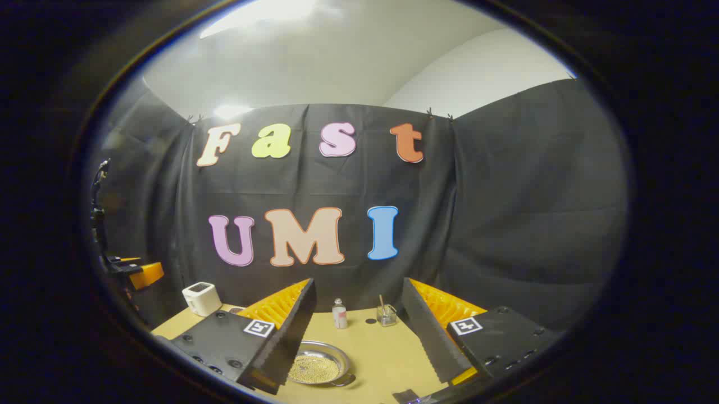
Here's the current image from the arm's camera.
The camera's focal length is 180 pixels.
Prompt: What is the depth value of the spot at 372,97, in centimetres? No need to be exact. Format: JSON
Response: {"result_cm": 225}

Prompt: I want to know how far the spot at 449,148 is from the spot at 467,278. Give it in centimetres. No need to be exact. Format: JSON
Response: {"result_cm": 90}

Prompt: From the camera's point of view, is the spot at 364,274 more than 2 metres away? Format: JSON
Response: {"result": false}

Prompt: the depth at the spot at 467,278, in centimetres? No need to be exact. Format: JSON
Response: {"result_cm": 77}

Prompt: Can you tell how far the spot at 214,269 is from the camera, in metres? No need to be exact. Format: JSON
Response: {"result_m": 0.72}

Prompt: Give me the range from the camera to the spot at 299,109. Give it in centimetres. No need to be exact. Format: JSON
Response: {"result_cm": 93}

